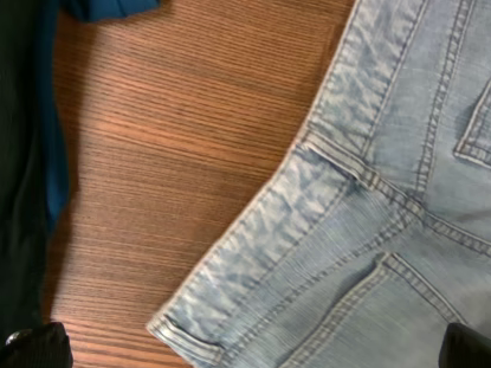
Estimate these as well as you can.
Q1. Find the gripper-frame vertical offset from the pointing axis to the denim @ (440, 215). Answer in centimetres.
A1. 5.0 down

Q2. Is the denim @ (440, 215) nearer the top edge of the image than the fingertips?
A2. yes

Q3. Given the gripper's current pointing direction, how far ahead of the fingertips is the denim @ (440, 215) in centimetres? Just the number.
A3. 16.6

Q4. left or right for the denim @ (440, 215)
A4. right

